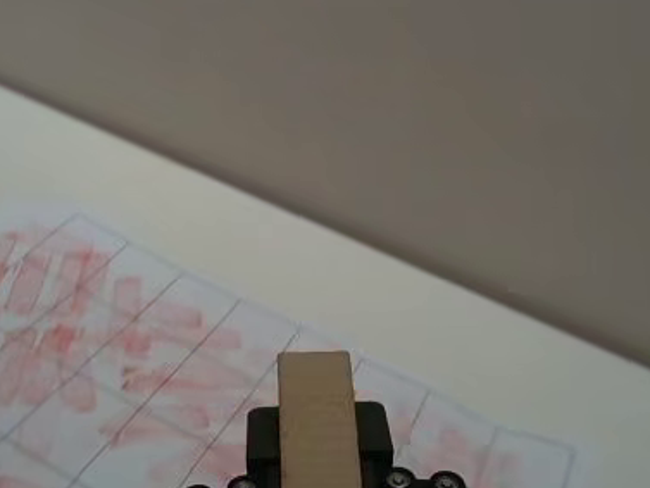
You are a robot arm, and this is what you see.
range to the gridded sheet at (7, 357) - 27.0 centimetres
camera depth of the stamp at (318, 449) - 14.9 centimetres
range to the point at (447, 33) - 28.4 centimetres
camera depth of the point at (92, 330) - 28.6 centimetres
